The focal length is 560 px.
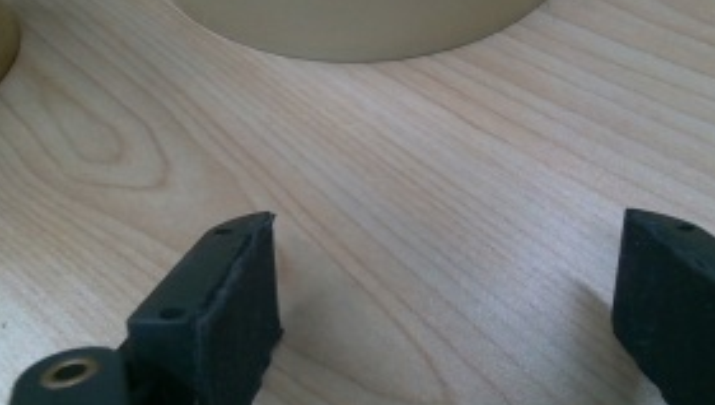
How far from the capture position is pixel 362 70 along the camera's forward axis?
5.48 inches

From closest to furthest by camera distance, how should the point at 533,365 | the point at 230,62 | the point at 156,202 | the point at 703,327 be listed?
the point at 703,327 → the point at 533,365 → the point at 156,202 → the point at 230,62

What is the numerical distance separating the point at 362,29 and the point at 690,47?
0.277ft

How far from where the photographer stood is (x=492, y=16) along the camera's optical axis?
5.38 inches

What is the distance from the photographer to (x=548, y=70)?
13.5cm

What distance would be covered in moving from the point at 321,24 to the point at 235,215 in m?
0.049

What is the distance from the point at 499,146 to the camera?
12.4 cm

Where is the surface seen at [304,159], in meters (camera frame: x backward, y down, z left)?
(-0.126, -0.010, 0.012)

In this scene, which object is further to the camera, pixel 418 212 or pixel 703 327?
pixel 418 212

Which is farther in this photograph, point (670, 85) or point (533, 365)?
point (670, 85)

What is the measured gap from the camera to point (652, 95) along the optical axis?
0.422 ft

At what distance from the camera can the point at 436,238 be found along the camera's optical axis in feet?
0.373

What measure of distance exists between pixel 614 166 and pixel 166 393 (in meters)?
0.101

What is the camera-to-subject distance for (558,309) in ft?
0.340

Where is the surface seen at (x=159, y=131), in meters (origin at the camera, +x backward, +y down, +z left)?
(-0.133, -0.017, 0.046)

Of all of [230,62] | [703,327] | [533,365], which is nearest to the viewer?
[703,327]

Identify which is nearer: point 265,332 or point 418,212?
point 265,332

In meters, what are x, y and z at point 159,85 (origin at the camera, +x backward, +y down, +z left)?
(-0.141, -0.029, 0.049)

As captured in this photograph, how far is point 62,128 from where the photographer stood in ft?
0.446

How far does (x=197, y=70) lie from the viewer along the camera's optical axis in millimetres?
143

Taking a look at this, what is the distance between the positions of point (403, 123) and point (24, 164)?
87mm

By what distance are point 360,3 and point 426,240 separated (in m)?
0.056

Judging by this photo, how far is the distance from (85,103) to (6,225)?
0.113ft
